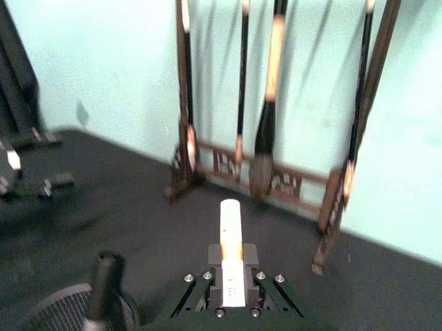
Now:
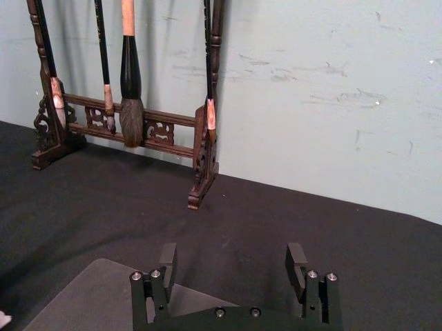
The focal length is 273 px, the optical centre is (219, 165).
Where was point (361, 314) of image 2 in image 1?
out of view
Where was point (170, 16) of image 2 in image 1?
[307, 69]
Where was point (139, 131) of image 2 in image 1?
[267, 185]
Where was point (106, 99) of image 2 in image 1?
[237, 151]
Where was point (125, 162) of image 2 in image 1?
[242, 204]
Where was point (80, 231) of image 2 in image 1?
hidden
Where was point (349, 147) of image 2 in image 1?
out of view
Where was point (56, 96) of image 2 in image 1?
[190, 144]
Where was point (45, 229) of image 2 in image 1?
[180, 273]
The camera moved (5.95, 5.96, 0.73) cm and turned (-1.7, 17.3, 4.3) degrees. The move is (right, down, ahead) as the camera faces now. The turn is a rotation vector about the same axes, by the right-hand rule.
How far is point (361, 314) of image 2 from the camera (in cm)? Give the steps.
Same point in image 1: out of view, so can't triangulate
Depth ≈ 24.4 cm
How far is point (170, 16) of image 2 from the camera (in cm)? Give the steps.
Same point in image 1: (307, 69)
Lens distortion: small
Without the rotation = (307, 69) rotated by (1.7, -17.3, -4.3) degrees = (215, 61)
Parallax in x = 215 − 170 = 45 px
Pixels from centre = 215 − 219 = -4 px
Depth = (focal length × move right − pixels from centre × move ahead) ÷ parallax = (273 × 5.95 − (-4) × 0.73) ÷ 45 = (1624.35 − (-2.92)) ÷ 45 = 1627.27 ÷ 45 = 36.2 cm
